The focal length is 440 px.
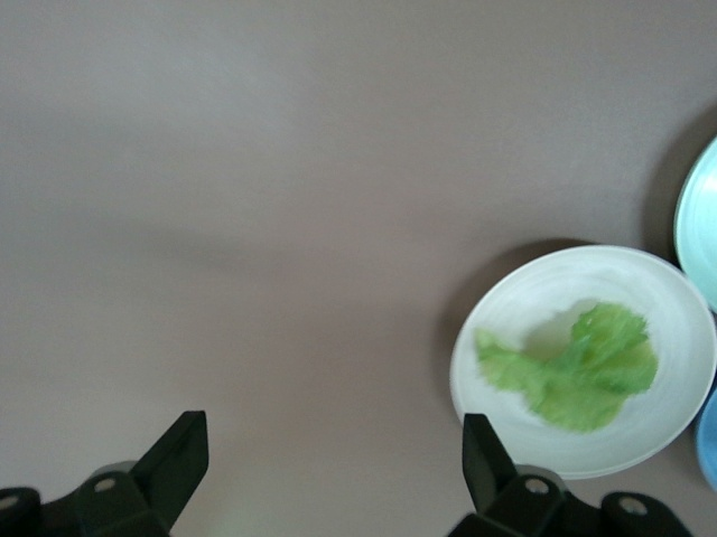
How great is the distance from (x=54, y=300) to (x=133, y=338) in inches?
3.33

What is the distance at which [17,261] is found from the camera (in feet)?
1.356

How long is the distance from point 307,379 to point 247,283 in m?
0.112

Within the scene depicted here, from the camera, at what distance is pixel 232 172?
0.379m

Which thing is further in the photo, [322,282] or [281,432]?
[281,432]

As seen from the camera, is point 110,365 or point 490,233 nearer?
point 490,233

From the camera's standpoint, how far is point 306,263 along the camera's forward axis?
1.306ft

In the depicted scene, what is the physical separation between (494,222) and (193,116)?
0.901ft

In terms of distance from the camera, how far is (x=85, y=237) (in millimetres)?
403

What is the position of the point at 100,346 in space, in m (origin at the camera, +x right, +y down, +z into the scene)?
(-0.263, 0.073, 0.433)

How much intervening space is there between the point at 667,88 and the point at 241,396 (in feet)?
1.528

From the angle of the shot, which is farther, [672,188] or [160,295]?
[160,295]

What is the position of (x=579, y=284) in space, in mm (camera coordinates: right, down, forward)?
(192, 10, 382)

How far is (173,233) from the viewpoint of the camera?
39.7cm

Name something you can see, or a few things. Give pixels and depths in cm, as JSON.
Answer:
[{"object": "beige plate", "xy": [493, 324], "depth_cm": 39.5}, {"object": "lettuce", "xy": [577, 363], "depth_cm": 39.6}]

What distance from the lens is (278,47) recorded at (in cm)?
35.0

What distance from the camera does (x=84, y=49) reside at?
35.9 centimetres

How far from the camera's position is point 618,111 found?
349mm
